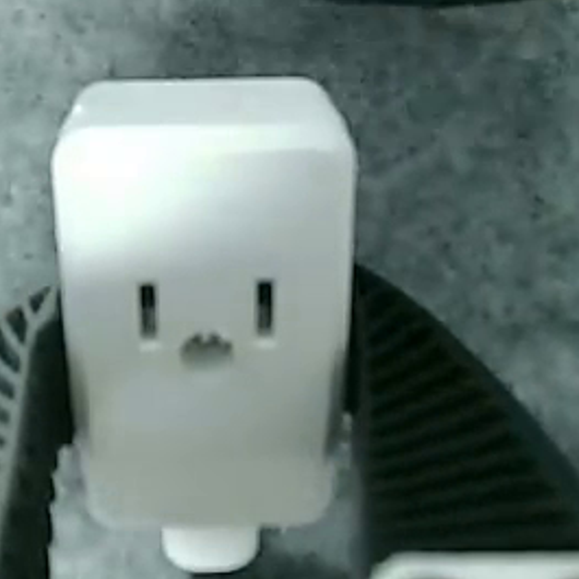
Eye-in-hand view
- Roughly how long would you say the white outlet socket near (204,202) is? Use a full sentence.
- The overall length of the white outlet socket near (204,202) works out to 5.3 centimetres.
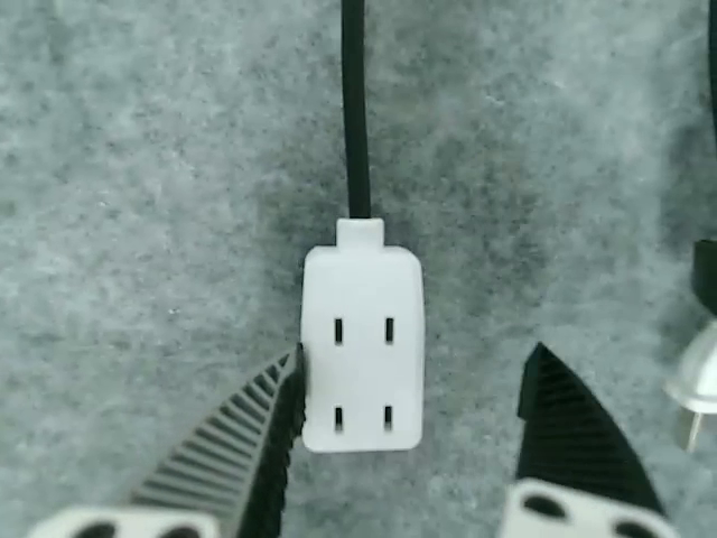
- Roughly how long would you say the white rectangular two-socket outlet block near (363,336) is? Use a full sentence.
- The overall length of the white rectangular two-socket outlet block near (363,336) works out to 5.6 centimetres.
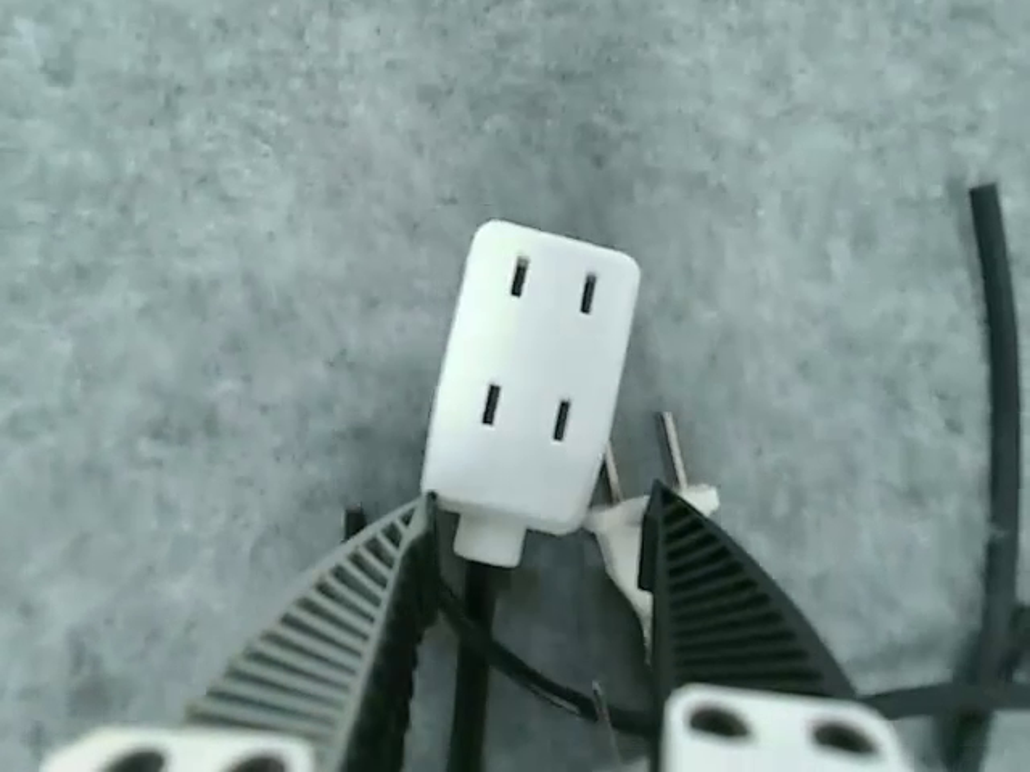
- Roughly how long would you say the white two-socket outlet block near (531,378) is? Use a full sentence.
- The overall length of the white two-socket outlet block near (531,378) works out to 5.9 centimetres.
